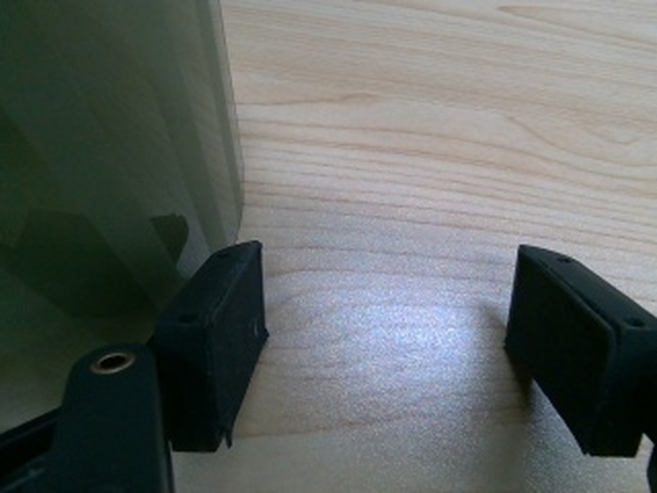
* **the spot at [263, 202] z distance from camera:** 5.1 inches
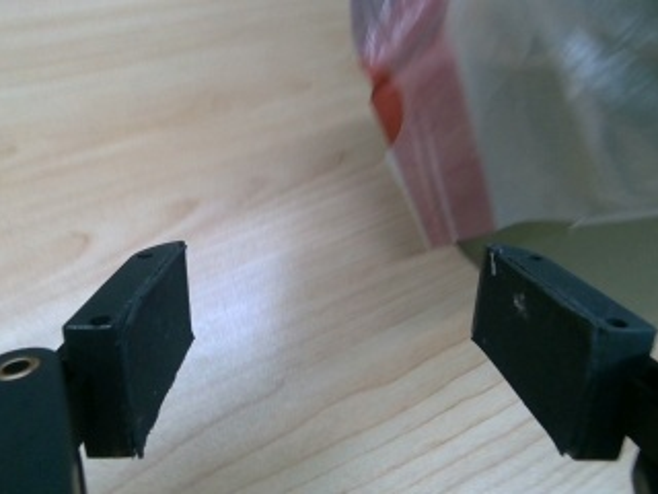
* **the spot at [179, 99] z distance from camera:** 9.3 inches
